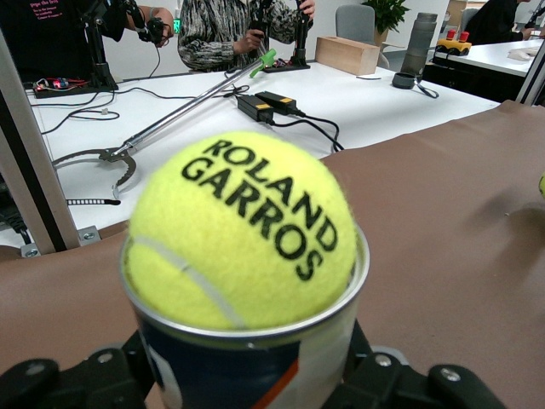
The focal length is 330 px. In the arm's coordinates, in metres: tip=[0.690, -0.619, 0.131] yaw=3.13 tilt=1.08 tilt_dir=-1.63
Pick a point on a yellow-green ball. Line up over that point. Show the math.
Yellow-green ball: pixel (241, 243)
Where the gripper would land: below the picture
Error right in the picture: about -0.004 m
Error up in the picture: about -0.043 m (measured in the arm's xy plane; from this camera angle, the point appears above the landing spot)
Picture right, in the arm's axes = (cos(yaw), sin(yaw)) = (cos(3.13), sin(3.13)) = (-1.000, 0.012)
Picture up, in the arm's axes = (-sin(yaw), cos(yaw)) = (-0.012, -1.000)
Move = error right * picture right + error up * picture up = -0.004 * (-1.000, 0.012) + (-0.043) * (-0.012, -1.000) = (0.005, 0.043) m
Goal = tip + move = (0.690, -0.619) + (0.005, 0.043) = (0.695, -0.576) m
Length of the move = sqrt(0.005^2 + 0.043^2) = 0.043 m
Lined up to begin with (within 0.02 m)? 0.043 >= 0.02, so no
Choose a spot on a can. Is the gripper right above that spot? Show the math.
Can: pixel (286, 366)
Where the gripper would land: below the picture
Error right in the picture: about 0.009 m
Error up in the picture: about -0.053 m (measured in the arm's xy plane; from this camera angle, the point appears above the landing spot)
Picture right, in the arm's axes = (cos(yaw), sin(yaw)) = (cos(3.13), sin(3.13)) = (-1.000, 0.012)
Picture up, in the arm's axes = (-sin(yaw), cos(yaw)) = (-0.012, -1.000)
Move = error right * picture right + error up * picture up = 0.009 * (-1.000, 0.012) + (-0.053) * (-0.012, -1.000) = (-0.008, 0.053) m
Goal = tip + move = (0.690, -0.619) + (-0.008, 0.053) = (0.682, -0.566) m
Length of the move = sqrt((-0.008)^2 + 0.053^2) = 0.054 m
Lined up (within 0.02 m)? 0.054 >= 0.02, so no
